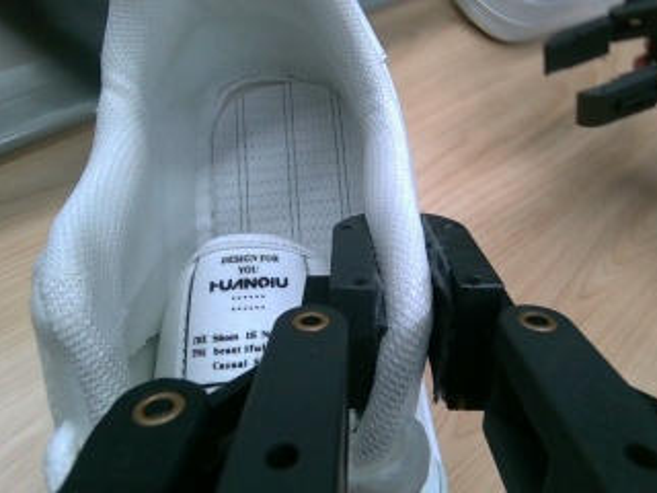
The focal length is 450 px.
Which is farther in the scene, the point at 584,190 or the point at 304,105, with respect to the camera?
the point at 584,190

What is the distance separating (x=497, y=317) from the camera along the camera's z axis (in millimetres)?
76

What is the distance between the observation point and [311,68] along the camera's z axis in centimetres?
15.8

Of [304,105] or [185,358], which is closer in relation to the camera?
[185,358]

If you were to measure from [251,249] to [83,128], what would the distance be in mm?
184

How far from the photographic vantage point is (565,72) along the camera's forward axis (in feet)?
1.228

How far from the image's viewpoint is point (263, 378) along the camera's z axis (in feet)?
0.202

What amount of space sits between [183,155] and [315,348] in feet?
0.360

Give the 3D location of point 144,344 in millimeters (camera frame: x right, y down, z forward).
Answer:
(-45, 24, 112)

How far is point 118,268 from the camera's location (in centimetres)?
9.5

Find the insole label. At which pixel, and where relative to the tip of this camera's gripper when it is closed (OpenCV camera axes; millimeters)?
(243,309), offset (-34, 12, -14)

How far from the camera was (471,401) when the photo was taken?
8.2 cm

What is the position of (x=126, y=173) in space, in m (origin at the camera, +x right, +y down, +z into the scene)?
(-0.044, -0.016, 0.100)

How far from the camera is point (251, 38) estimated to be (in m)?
0.146

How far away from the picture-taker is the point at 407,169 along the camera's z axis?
0.313ft

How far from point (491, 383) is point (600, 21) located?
27.7 cm

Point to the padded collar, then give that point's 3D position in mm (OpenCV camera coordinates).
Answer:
(405,278), at (15, 6, 84)

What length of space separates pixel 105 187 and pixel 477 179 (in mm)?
250

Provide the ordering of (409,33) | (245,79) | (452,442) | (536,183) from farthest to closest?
1. (409,33)
2. (536,183)
3. (452,442)
4. (245,79)
